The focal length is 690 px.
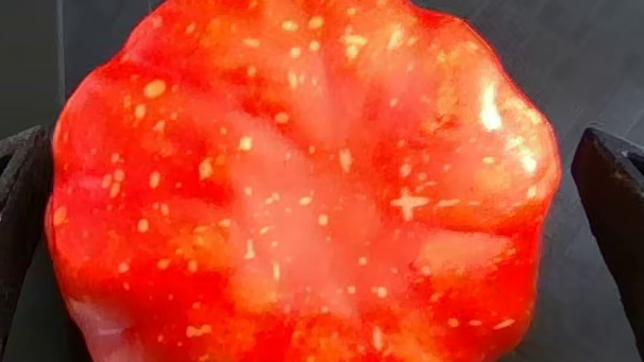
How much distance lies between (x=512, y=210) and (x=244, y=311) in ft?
0.14

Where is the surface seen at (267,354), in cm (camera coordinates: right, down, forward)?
(-0.8, 2.5, 9.8)

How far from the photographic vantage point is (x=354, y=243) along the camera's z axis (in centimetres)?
10.4

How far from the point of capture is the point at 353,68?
0.11 metres

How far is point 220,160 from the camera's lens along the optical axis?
0.321ft

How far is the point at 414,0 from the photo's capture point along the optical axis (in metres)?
0.18

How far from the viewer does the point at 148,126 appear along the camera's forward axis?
9.8 centimetres

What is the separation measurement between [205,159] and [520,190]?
0.160ft

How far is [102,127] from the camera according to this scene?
0.10 meters

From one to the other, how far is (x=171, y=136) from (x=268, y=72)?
17 mm

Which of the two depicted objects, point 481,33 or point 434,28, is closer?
point 434,28

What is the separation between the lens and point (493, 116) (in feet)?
0.36

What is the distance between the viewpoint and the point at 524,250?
11.3cm

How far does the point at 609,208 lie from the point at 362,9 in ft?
0.17

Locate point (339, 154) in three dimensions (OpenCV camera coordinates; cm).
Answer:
(0.2, -0.4, 10.4)

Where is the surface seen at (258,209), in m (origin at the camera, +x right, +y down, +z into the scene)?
(-0.009, 0.004, 0.099)

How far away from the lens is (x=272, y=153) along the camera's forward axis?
101 millimetres

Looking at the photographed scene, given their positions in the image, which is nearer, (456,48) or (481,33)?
(456,48)

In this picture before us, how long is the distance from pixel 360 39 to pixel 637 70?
97 mm
